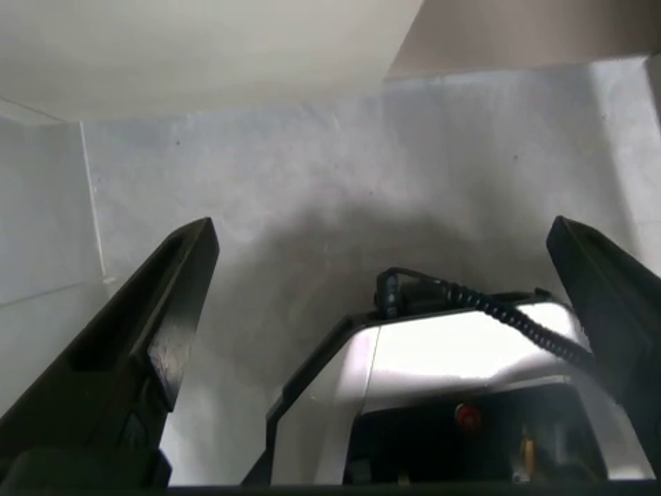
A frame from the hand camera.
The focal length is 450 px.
Q: i need the depth for the spot at (244,131)
(in centimetres) Return JSON.
A: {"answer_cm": 67.0}
Q: Give an estimate of the distance between the spot at (0,215) and the spot at (244,131). (in centimetres) Return JSON.
A: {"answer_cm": 31.9}
Q: Order the spot at (238,183) and the spot at (544,438) by distance to the camera: which is closest? Return JSON.
A: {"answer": "spot at (544,438)"}
Q: Has the spot at (360,47) got more than 20 cm of space between it and the camera? Return JSON.
A: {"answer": true}
Q: Judging from the image, how far is the spot at (360,47) from the spot at (484,230)? (in centimetres) Return JSON.
A: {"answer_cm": 39.6}
Q: depth from camera for the spot at (0,215)
(in centimetres) Return JSON.
A: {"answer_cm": 48.7}
Q: How far is the spot at (240,467) from me, looking through this camera? (in centimetres) Return JSON.
A: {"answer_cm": 74.5}
Q: Camera distance of the spot at (484,230)? (in centimetres) Return JSON.
A: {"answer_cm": 71.1}
